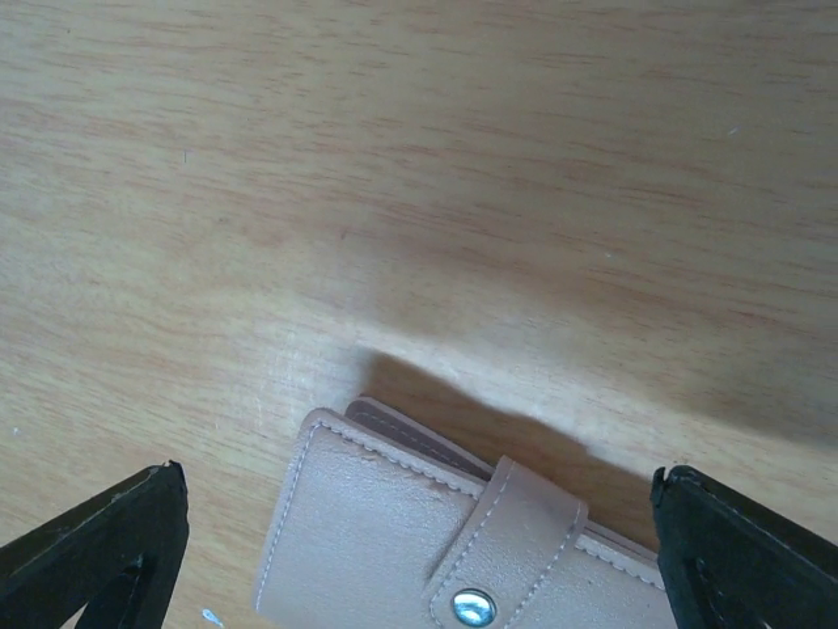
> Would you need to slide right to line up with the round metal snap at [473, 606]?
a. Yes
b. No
a
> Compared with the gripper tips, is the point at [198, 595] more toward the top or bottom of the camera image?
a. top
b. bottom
b
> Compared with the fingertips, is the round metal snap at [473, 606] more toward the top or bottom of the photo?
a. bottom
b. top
a
